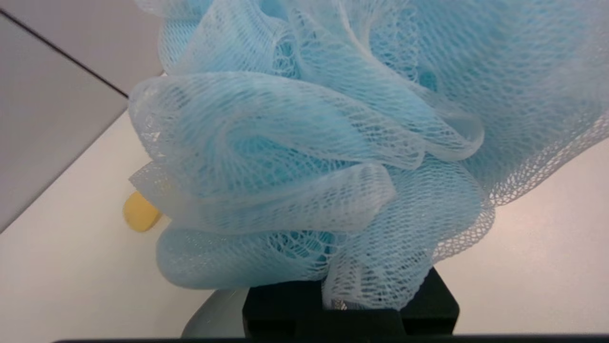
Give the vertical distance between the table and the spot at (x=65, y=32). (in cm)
11.9 cm
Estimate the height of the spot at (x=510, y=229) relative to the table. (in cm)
0.0 cm
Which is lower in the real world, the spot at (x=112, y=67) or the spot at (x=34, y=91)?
The spot at (x=112, y=67)
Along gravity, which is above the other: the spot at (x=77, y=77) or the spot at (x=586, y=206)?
The spot at (x=77, y=77)
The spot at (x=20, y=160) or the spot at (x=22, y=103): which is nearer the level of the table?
The spot at (x=20, y=160)
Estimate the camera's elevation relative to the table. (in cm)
31.9 cm
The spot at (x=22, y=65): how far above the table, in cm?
12.2 cm
